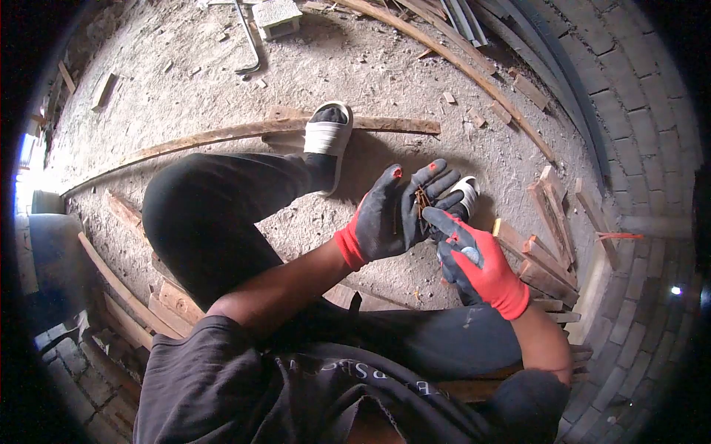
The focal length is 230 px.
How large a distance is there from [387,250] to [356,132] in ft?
1.657

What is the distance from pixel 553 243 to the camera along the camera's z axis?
83.5 cm

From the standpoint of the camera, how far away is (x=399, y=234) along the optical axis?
0.321m

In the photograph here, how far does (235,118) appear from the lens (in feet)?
2.074

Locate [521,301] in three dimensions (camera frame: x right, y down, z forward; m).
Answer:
(0.206, 0.103, 0.229)

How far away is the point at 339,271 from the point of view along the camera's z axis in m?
0.318

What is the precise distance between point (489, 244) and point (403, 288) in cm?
55.0

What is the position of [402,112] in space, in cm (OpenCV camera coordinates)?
(14.0, -38.4, 72.2)

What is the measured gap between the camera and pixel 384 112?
71.0 centimetres

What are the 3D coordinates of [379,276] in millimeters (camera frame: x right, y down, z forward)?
(57, 179, 740)

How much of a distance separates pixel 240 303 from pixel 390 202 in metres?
0.249

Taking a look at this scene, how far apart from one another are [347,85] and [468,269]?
2.381ft

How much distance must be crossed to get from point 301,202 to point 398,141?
37.6 cm

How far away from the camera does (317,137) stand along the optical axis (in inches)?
21.96

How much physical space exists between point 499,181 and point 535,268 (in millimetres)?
417

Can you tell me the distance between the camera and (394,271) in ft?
2.427

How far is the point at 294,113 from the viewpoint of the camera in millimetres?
619

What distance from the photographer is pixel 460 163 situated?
0.765 metres
